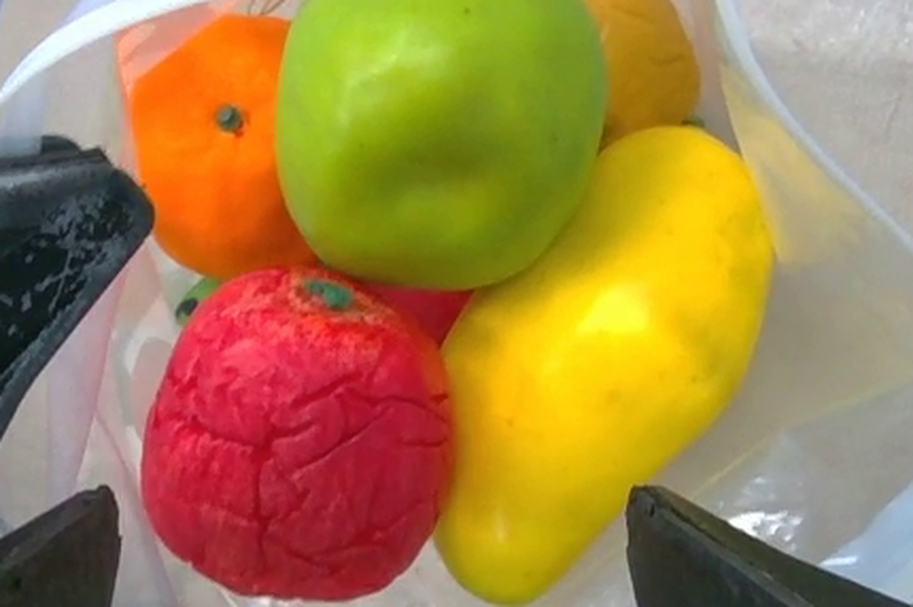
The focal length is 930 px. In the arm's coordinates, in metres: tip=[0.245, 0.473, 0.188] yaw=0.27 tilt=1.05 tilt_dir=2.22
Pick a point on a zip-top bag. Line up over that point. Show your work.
Zip-top bag: pixel (824, 340)
Spot straight below the gripper: (531, 501)
Gap right in the image ≈ 0.049 m
Gap up in the image ≈ 0.045 m
Image right, in the arm's axes = (cos(yaw), sin(yaw)) = (cos(0.27), sin(0.27)) = (0.964, 0.267)
Image up, in the arm's axes = (-sin(yaw), cos(yaw)) = (-0.267, 0.964)
Move = gap right × image right + gap up × image up = 0.049 × (0.964, 0.267) + 0.045 × (-0.267, 0.964) = (0.035, 0.056) m
New position = tip + move = (0.245, 0.473) + (0.035, 0.056) = (0.280, 0.529) m
Length of the move = √(0.035² + 0.056²) = 0.066 m
Lined up to begin with (within 0.02 m)? 0.066 ≥ 0.02, so no
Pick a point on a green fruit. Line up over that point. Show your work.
Green fruit: pixel (440, 85)
Spot straight below the gripper: (531, 501)
Gap right in the image ≈ 0.007 m, after correcting for the viewing angle (in raw pixels, the point is left of the landing spot)
Gap up in the image ≈ 0.075 m
Image right, in the arm's axes = (cos(yaw), sin(yaw)) = (cos(0.27), sin(0.27)) = (0.964, 0.267)
Image up, in the arm's axes = (-sin(yaw), cos(yaw)) = (-0.267, 0.964)
Move = gap right × image right + gap up × image up = 0.007 × (0.964, 0.267) + 0.075 × (-0.267, 0.964) = (-0.013, 0.074) m
New position = tip + move = (0.245, 0.473) + (-0.013, 0.074) = (0.232, 0.547) m
Length of the move = √((-0.013)² + 0.074²) = 0.075 m
Lined up to begin with (within 0.02 m)? 0.075 ≥ 0.02, so no
